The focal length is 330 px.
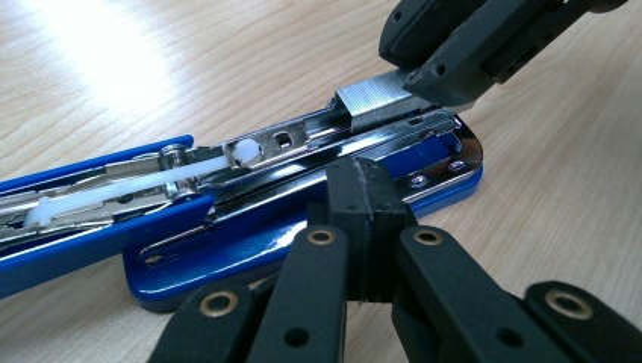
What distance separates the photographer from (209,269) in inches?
3.84

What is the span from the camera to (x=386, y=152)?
0.112 meters

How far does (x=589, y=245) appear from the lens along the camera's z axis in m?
0.123

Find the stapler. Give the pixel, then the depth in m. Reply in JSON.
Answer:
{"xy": [229, 250], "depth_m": 0.101}

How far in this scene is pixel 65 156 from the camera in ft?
0.424

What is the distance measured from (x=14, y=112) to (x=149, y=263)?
0.108m

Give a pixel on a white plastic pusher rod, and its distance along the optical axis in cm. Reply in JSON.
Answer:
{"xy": [114, 188], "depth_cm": 8.6}

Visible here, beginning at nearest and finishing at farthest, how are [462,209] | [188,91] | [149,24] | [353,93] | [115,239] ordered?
1. [115,239]
2. [353,93]
3. [462,209]
4. [188,91]
5. [149,24]

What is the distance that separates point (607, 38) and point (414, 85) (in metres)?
0.200

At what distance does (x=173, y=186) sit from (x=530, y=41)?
10.0 centimetres

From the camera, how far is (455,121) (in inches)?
5.07

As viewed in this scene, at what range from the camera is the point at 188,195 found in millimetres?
88

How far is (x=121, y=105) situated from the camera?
0.481 ft

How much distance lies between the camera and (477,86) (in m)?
0.092

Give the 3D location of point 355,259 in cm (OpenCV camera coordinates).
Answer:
(0.7, 1.5, 6.3)

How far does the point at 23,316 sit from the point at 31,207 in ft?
0.130

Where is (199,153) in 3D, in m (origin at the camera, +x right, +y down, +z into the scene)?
(-0.036, -0.008, 0.096)

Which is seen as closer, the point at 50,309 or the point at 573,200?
the point at 50,309

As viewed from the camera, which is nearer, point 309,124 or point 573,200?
point 309,124
